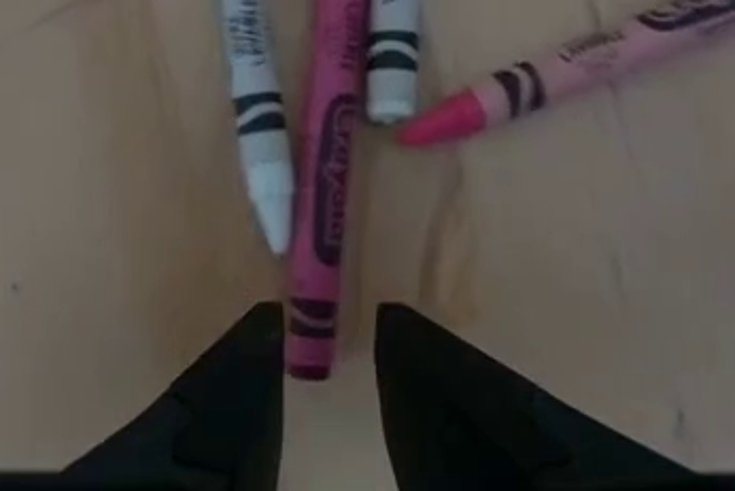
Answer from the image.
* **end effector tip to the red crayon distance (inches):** 1.4
